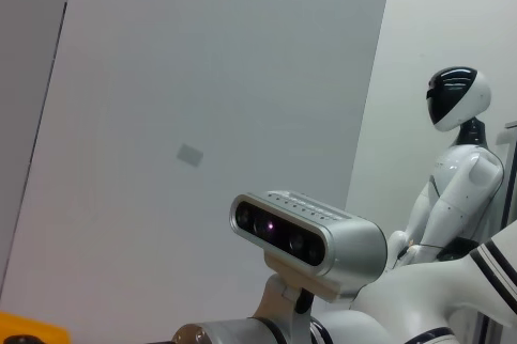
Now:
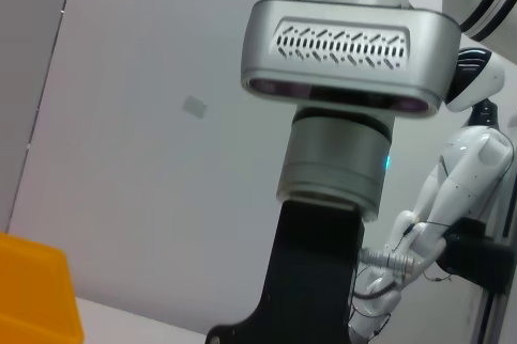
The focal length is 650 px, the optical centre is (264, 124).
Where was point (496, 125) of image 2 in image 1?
[484, 144]
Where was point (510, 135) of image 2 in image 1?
[498, 153]
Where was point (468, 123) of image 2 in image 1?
[456, 142]
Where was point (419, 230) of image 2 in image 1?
[413, 252]
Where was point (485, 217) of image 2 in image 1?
[478, 237]
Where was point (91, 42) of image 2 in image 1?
[82, 94]
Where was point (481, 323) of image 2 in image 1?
[478, 342]
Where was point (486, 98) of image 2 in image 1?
[473, 117]
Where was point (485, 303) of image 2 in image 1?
[482, 323]
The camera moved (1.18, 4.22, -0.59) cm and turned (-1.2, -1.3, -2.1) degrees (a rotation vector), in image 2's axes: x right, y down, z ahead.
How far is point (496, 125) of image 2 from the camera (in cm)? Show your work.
Same point in image 1: (484, 144)
Lens distortion: small
Corrected for the turn = (484, 144) rotated by (1.2, 1.3, 2.1) degrees = (500, 139)
Disparity in y = 139 - 125 = 14 px
Pixels from centre = 139 - 124 = 15 px
Depth = (focal length × move down - pixels from centre × move ahead) / disparity = (650 × 4.22 - 15 × (-0.59)) / 14 = (2743 - (-8.85)) / 14 = 2751.85 / 14 = 196.6 cm
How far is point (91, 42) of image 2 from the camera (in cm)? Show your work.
Same point in image 1: (82, 94)
Lens distortion: small
Corrected for the turn = (82, 94) rotated by (1.2, 1.3, 2.1) degrees = (99, 74)
Disparity in y = 74 - 42 = 32 px
Pixels from centre = 74 - 124 = -50 px
Depth = (focal length × move down - pixels from centre × move ahead) / disparity = (650 × 4.22 - (-50) × (-0.59)) / 32 = (2743 - 29.5) / 32 = 2713.5 / 32 = 84.8 cm
